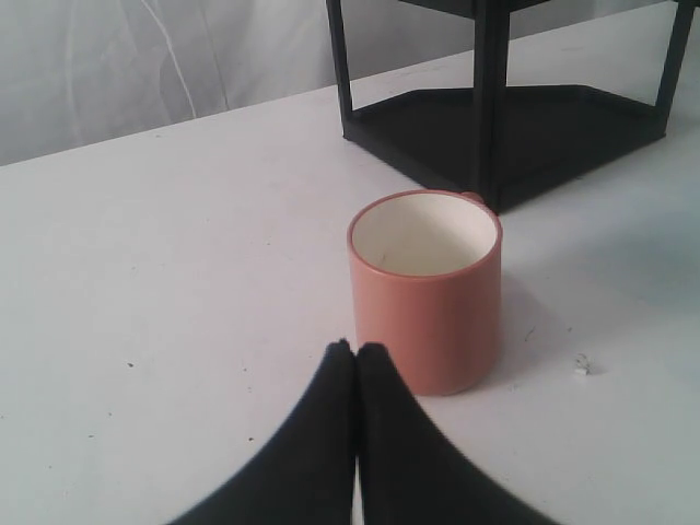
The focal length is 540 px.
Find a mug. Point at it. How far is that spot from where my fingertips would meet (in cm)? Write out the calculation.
Where the fingertips would meet: pixel (356, 381), depth ≈ 12.0 cm
Mug: pixel (427, 289), depth ≈ 25.0 cm
Forward = object depth − fingertip depth = 25.0 − 12.0 = 13.0 cm
Right of the fingertips ≈ 3.5 cm
Down from the fingertips ≈ -0.8 cm
Straight-line distance = √(forward² + right² + down²) = √(13.0² + 3.5² + (-0.8)²) = 13.5 cm
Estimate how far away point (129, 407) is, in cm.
31.0
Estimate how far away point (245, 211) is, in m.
0.490
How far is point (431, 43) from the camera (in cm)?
83.8
